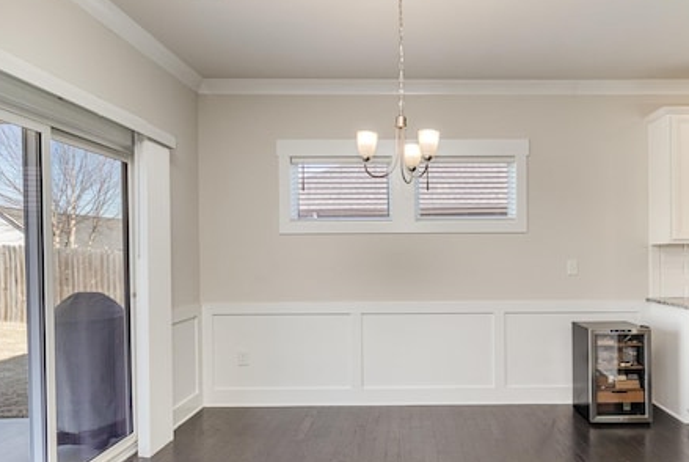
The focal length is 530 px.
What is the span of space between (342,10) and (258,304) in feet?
7.95

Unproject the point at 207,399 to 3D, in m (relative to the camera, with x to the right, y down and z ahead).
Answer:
(-1.13, 1.42, 4.50)

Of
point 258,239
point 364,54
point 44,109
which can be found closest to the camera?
point 44,109

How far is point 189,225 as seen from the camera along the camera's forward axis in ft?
14.5

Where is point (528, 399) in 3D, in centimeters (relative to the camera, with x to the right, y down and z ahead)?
(154, 141, 419)

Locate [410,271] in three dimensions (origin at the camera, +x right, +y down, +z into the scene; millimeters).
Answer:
(563, 340, 4397)

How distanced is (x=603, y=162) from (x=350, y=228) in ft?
7.23

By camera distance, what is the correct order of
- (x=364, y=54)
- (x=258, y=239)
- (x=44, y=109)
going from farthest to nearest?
(x=258, y=239) → (x=364, y=54) → (x=44, y=109)

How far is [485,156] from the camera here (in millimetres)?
4365

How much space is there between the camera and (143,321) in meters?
3.58

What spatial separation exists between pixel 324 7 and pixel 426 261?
2.12m

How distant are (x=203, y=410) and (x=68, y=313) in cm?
174

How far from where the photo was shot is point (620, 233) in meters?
4.23

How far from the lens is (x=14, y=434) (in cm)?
265

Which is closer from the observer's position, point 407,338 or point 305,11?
point 305,11

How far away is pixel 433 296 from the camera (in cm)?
437

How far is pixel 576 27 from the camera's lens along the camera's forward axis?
10.8ft

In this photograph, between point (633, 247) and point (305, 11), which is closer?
point (305, 11)

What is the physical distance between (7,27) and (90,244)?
3.91 ft

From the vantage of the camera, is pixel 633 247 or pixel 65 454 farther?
pixel 633 247

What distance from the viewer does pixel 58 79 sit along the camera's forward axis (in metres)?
2.81

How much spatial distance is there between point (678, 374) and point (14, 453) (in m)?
4.21

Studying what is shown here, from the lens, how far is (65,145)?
3034 mm
